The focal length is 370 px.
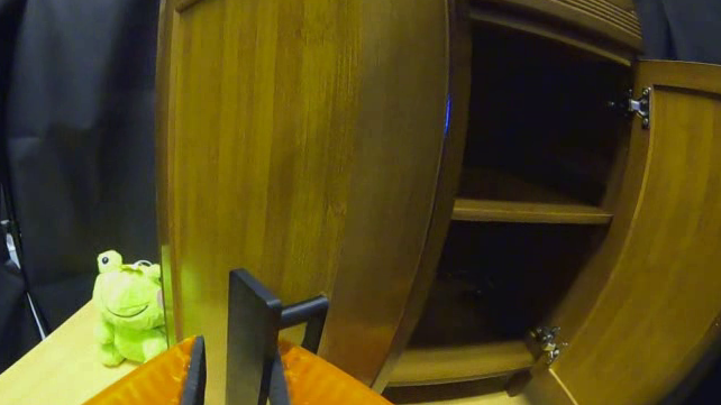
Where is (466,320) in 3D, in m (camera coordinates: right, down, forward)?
(0.201, 0.231, 0.591)

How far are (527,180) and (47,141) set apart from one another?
2.782 feet

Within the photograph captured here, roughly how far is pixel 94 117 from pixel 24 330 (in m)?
0.611

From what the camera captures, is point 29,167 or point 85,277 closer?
point 29,167

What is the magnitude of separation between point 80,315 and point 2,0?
28.21 inches

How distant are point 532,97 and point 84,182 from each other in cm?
88.1

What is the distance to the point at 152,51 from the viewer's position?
543 mm

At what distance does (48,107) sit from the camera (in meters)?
0.433

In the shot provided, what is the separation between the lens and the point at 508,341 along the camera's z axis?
1.736ft

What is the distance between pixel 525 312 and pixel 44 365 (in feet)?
2.687

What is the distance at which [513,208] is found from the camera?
0.366m

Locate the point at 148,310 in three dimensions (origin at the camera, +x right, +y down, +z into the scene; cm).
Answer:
(-29.2, 18.8, 43.3)

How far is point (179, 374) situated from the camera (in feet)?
0.318

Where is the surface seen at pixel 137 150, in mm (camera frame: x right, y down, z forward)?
(-431, -114, 596)

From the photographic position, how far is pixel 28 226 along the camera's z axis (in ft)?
1.538

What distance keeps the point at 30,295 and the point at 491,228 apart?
1.014 metres

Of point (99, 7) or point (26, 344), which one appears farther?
point (26, 344)

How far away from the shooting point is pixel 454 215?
34.5 centimetres

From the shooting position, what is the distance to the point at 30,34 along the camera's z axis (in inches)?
14.06

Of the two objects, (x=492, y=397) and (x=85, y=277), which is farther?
(x=85, y=277)

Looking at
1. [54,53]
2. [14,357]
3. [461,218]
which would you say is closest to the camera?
[461,218]

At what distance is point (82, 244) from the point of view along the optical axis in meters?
0.578

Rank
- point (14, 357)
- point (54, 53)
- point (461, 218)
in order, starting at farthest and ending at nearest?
1. point (14, 357)
2. point (54, 53)
3. point (461, 218)
